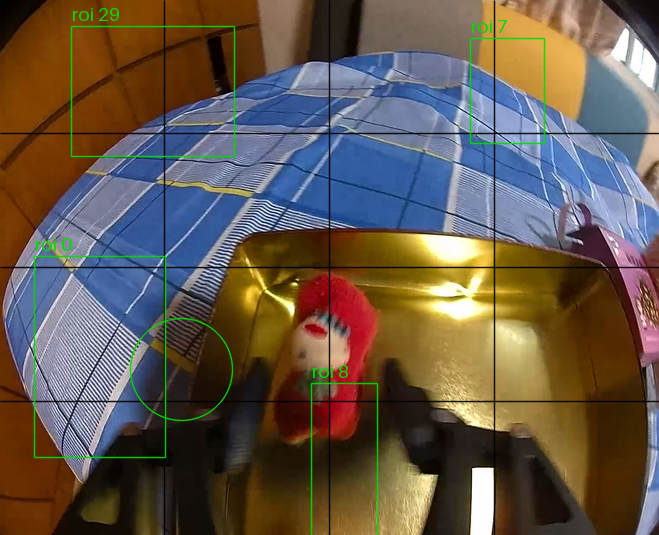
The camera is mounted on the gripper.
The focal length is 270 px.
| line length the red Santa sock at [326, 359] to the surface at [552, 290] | 197 millimeters |
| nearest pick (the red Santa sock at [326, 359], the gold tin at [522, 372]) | the red Santa sock |
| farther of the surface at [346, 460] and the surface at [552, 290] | the surface at [552, 290] |
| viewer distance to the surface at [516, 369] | 137 millimeters |
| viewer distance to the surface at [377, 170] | 256 millimeters |
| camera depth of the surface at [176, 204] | 247 millimeters |
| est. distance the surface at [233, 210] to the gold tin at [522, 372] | 267 millimeters |
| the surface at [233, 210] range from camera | 232 millimeters |
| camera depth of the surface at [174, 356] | 151 millimeters |
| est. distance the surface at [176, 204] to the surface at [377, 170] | 212 millimeters |
